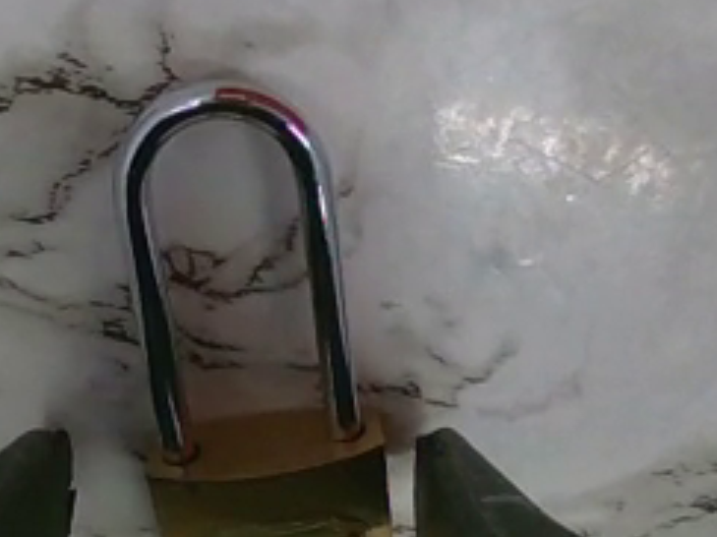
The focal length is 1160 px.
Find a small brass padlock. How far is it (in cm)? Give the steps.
Pixel: (269, 500)
Opposite edges: (149, 365), (345, 341)
Span in the image = √((345 - 149)² + (365 - 341)²) = 197 px
Actual span ≈ 2.4 cm
Depth = focal length × actual span / span in the image = 1160 × 2.4 / 197 = 14.1 cm
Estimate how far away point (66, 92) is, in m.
0.127
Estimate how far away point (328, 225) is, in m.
0.137
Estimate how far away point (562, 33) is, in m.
0.128
